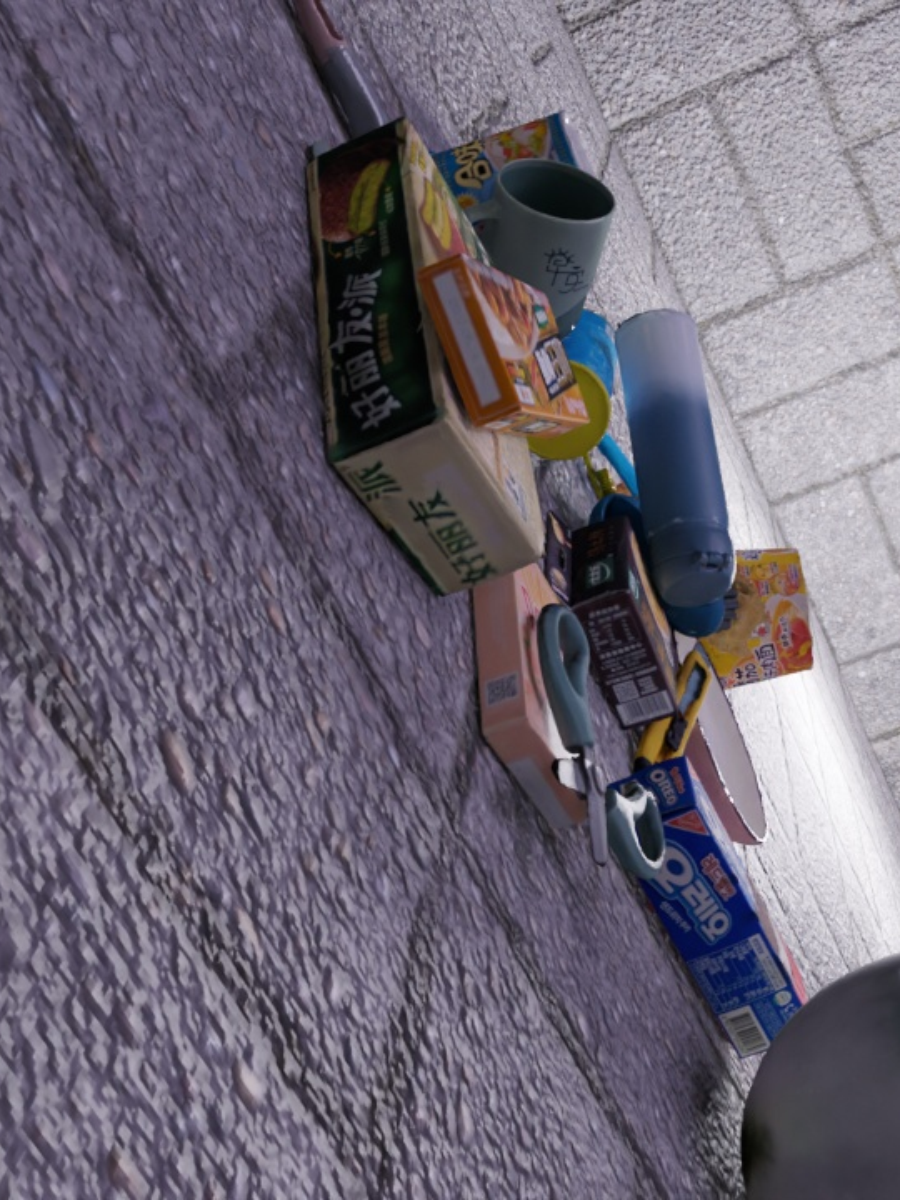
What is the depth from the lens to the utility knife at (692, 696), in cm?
107.0
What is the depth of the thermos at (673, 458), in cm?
111.3
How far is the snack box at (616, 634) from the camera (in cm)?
104.5
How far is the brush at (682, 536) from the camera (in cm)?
121.9
